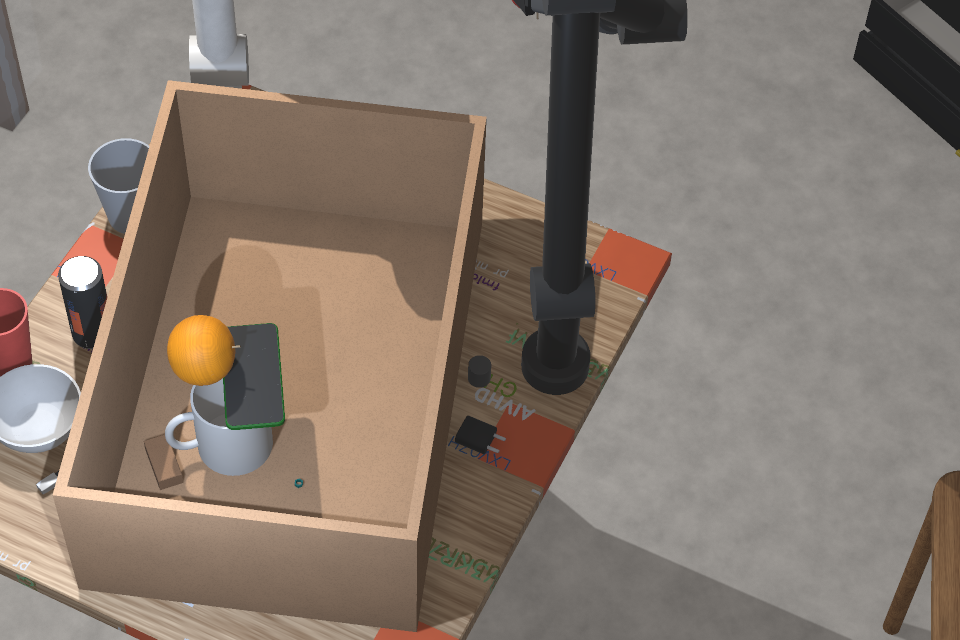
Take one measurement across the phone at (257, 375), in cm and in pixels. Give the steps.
Physical span ≈ 7.0 cm
Opposite edges: (223, 378), (281, 374)
Apparent span = √((281 − 223)² + (378 − 374)²) = 58 px
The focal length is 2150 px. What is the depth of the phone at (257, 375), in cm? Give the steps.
Depth = focal length × physical span ÷ apparent span = 2150 × 7.0 ÷ 58 = 259.5 cm
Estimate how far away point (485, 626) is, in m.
3.486
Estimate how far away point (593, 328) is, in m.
2.750
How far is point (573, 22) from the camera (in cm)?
225.4
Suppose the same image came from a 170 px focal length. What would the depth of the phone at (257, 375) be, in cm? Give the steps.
Depth = focal length × physical span ÷ apparent span = 170 × 7.0 ÷ 58 = 20.5 cm
